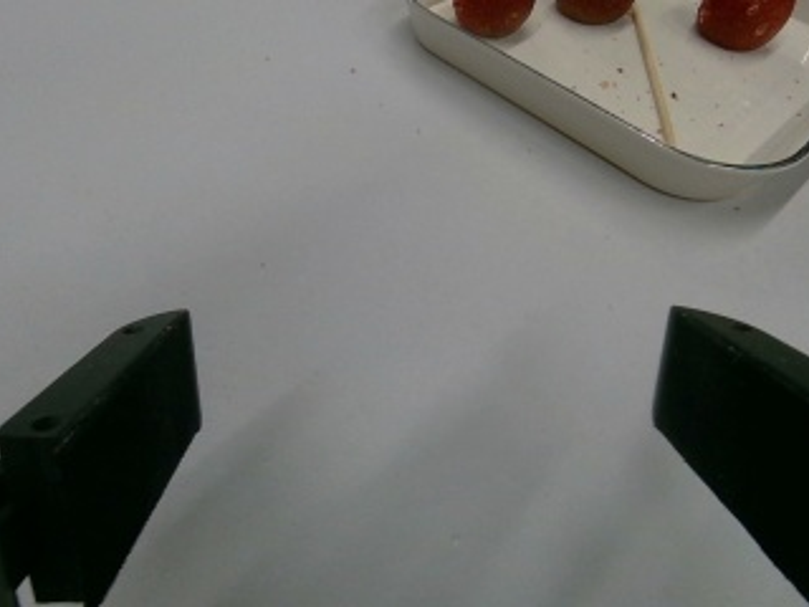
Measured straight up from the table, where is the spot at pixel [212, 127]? Its height is 0 millimeters.
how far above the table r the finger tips The drop is 19 millimeters.
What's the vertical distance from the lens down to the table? The camera is at 117 millimeters.
